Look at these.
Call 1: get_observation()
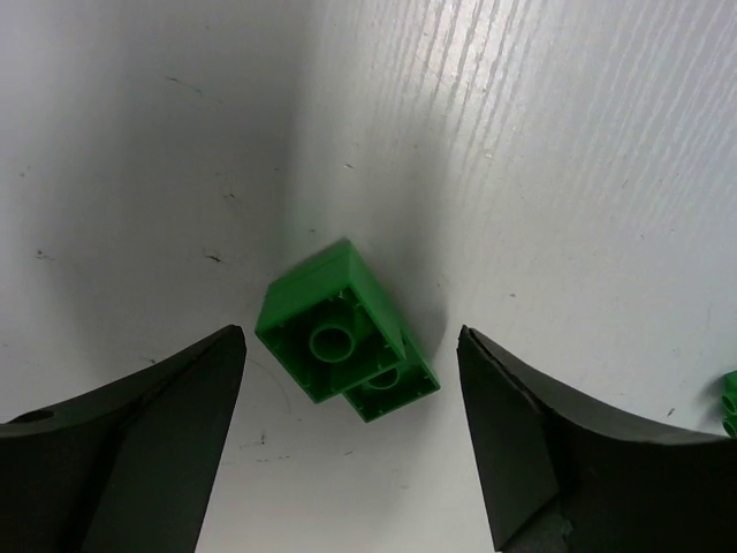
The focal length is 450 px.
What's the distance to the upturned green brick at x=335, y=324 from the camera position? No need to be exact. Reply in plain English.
Roughly 124 millimeters from the viewpoint.
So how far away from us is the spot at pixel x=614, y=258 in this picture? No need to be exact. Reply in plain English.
Approximately 157 millimeters.
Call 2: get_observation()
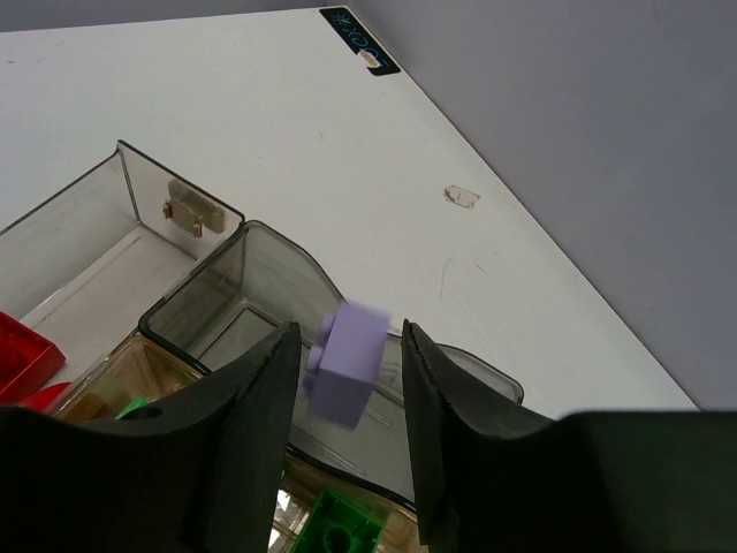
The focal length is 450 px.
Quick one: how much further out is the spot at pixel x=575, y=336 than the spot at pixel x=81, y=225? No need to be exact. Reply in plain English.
by 89 millimeters
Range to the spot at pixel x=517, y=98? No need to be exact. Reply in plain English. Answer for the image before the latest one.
Somewhere near 130 millimeters.
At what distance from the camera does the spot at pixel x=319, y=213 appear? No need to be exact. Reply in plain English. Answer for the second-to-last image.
Somewhere near 144 millimeters.
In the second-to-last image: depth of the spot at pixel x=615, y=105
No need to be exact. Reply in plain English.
The spot at pixel x=615, y=105 sits about 132 millimeters away.
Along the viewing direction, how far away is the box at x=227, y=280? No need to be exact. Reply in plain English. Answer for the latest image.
I'd estimate 238 millimeters.
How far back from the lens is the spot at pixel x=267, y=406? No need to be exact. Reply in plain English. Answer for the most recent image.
Maybe 103 millimeters.
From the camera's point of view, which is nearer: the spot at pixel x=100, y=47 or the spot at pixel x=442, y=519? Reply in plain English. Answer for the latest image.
That's the spot at pixel x=442, y=519.
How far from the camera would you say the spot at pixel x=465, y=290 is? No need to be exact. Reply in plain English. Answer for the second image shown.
320 millimeters.
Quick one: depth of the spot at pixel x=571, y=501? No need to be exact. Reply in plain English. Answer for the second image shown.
The camera is 36 millimeters from the spot at pixel x=571, y=501.
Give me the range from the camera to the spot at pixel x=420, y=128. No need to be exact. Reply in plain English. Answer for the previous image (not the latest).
About 133 millimeters from the camera.
